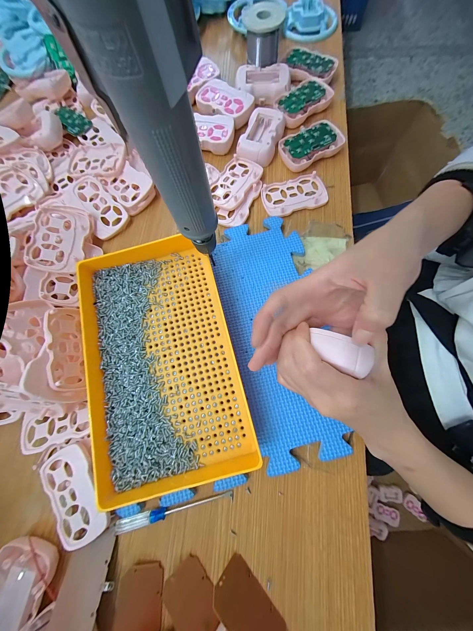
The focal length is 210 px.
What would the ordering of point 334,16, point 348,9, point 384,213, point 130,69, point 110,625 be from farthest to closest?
1. point 348,9
2. point 384,213
3. point 334,16
4. point 110,625
5. point 130,69

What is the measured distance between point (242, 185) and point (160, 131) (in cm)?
23.0

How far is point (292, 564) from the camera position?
0.20 meters

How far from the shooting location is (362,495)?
208 millimetres

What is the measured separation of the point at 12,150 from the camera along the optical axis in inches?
11.73

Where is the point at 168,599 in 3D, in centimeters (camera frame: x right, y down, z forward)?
(-6.1, 25.6, 18.8)

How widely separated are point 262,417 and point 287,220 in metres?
0.25

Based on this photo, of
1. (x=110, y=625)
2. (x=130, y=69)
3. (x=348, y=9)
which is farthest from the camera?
(x=348, y=9)

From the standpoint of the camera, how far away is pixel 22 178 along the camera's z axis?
0.29 m

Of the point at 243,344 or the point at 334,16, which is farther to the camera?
the point at 334,16

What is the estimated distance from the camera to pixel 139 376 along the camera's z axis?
0.735 ft

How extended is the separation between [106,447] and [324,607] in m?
0.25

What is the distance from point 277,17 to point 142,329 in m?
0.48

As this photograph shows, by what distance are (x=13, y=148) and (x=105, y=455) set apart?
0.43m

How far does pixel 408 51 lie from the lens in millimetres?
1474

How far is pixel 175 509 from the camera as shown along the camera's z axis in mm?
209

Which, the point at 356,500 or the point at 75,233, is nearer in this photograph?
the point at 356,500

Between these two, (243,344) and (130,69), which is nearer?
(130,69)

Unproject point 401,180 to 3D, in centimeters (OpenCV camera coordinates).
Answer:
(83.0, -67.9, 104.7)

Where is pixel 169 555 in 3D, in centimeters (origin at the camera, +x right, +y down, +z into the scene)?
(-6.6, 23.7, 20.6)

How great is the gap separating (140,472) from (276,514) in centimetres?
14.1

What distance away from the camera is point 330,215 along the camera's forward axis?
28.9cm

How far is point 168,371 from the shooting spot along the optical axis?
0.745 feet
